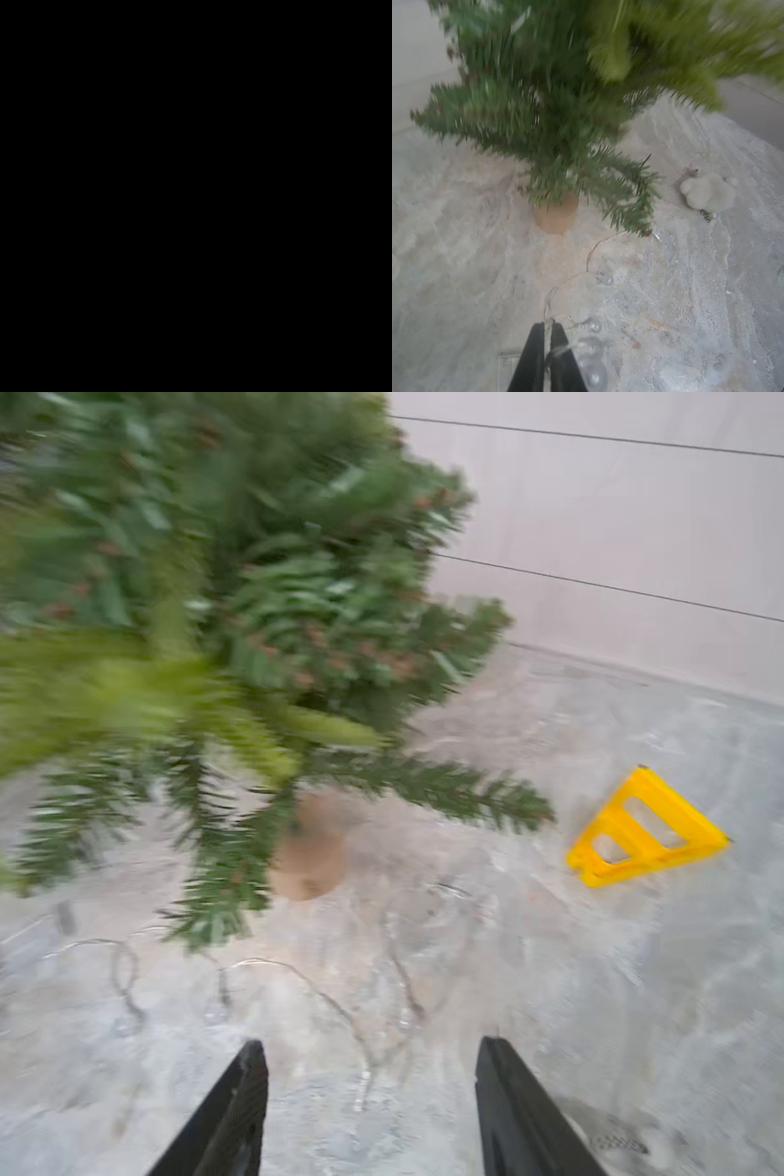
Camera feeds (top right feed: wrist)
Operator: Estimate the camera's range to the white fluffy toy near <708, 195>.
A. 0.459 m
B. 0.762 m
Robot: A
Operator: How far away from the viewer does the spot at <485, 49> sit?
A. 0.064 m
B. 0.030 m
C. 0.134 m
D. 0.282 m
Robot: C
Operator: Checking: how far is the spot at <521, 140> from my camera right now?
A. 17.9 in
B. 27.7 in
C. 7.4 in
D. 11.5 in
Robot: C
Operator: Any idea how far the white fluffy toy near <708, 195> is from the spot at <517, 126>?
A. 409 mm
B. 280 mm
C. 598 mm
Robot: A
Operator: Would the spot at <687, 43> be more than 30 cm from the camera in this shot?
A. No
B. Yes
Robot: A
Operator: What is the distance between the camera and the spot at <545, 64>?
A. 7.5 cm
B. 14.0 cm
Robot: B
